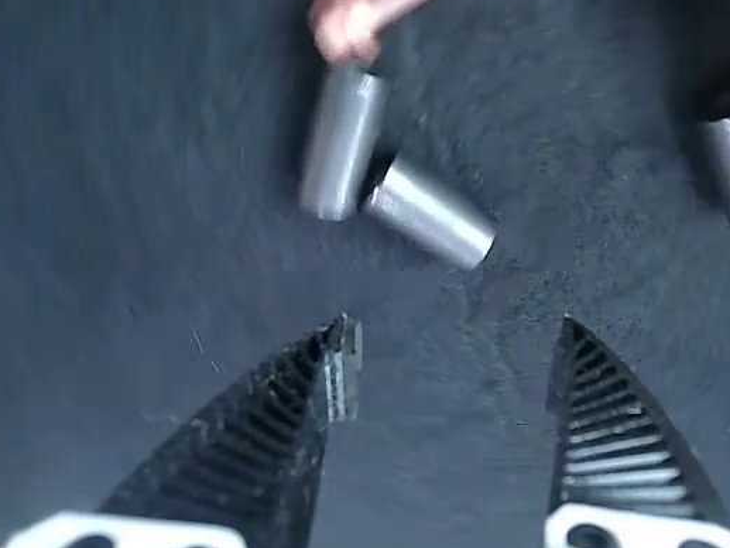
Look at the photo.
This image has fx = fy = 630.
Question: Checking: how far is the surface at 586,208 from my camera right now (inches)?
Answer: 7.1

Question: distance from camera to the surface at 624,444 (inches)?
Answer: 3.6

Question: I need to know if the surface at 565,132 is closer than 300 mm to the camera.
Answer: yes

